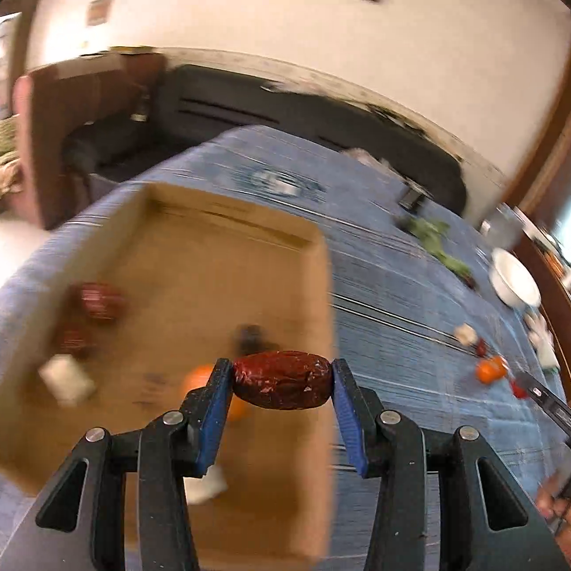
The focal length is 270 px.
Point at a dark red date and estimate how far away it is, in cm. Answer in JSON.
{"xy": [282, 385], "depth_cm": 10.2}
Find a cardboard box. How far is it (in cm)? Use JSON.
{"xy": [319, 284], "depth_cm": 24.1}
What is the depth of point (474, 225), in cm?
139.5
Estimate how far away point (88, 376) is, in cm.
14.5
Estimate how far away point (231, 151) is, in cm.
45.1
